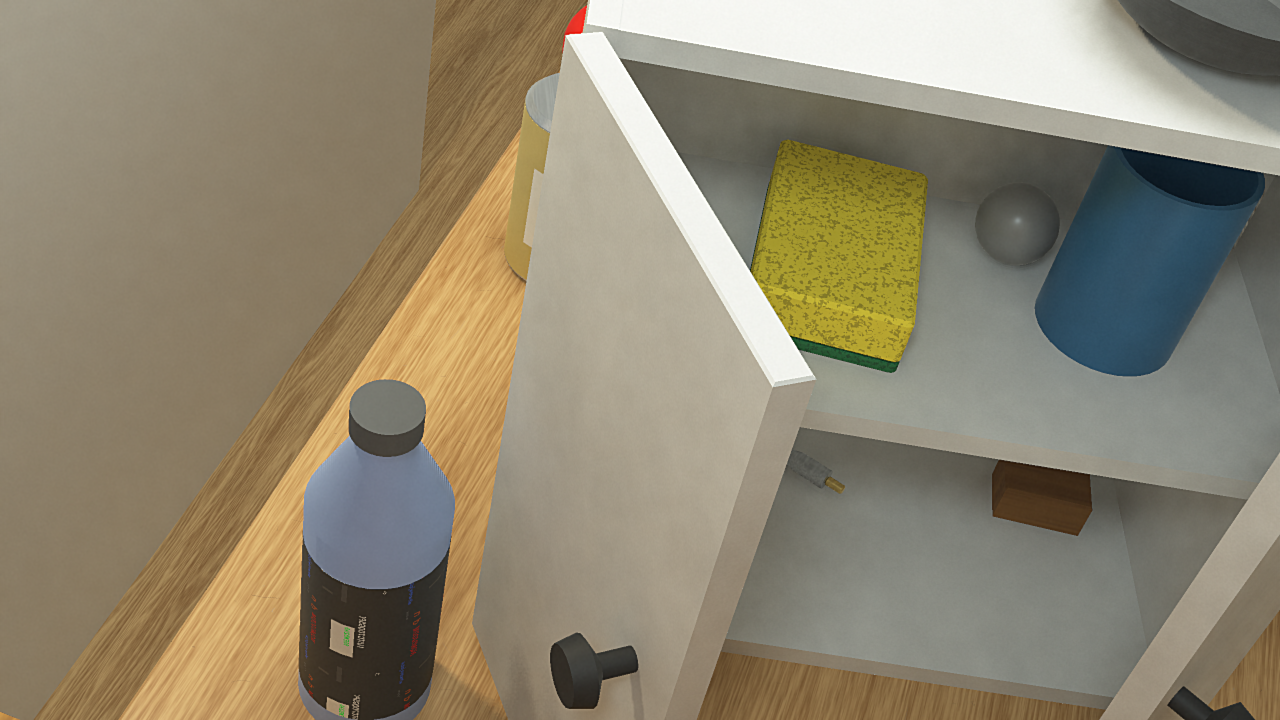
The block at (1041,496) is at a depth of 88 cm.
When the spot at (1157,601) and the bottle at (374,563) are compared by distance to the camera, the closer is the bottle at (374,563).
Comparing how far the mug at (1142,257) and the plug at (813,471) are from the camera, the farther is the plug.
The depth of the spot at (521,69) is 243 cm.
The direct distance between the spot at (272,49) and the plug at (813,471) works out to 88 cm.
